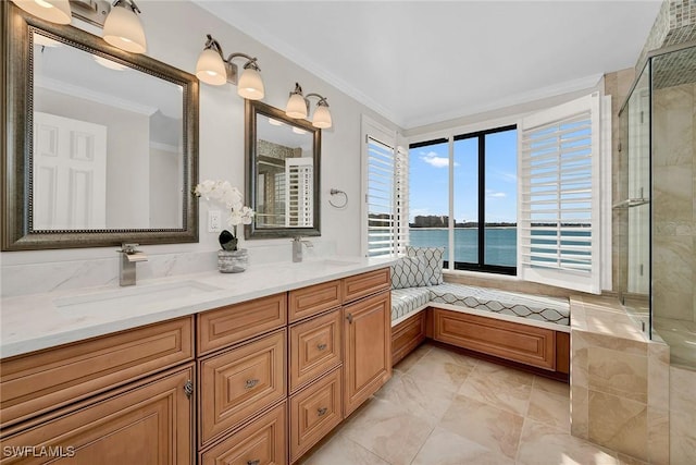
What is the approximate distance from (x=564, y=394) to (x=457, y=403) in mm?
853

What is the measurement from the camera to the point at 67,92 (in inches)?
44.7

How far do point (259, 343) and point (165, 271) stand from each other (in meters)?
0.64

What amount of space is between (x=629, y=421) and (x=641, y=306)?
741 millimetres

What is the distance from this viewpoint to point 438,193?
343 centimetres

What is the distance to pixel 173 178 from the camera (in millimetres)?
1440

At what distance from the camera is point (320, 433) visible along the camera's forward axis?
1.46m

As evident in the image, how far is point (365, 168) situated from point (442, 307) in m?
1.57

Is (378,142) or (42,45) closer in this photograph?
(42,45)

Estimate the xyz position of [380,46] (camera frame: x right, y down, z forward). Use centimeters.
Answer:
(23, -132, 201)

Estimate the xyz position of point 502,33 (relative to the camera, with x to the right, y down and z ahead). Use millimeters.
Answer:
(1034, -1328, 1883)

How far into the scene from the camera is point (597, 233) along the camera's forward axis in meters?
2.32

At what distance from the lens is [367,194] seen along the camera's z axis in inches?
111

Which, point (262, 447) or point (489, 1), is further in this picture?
point (489, 1)

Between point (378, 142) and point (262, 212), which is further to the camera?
point (378, 142)

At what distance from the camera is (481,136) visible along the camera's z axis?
10.3ft

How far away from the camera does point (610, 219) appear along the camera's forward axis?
93.7 inches

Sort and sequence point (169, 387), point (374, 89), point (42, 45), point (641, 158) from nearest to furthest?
point (169, 387), point (42, 45), point (641, 158), point (374, 89)

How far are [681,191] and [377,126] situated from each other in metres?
2.41

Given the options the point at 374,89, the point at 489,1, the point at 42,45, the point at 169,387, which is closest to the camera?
the point at 169,387

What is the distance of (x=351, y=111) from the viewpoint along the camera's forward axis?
2.64 m

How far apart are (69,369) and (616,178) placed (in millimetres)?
3497

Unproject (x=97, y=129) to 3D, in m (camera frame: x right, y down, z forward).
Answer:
(-1.07, -0.44, 1.20)
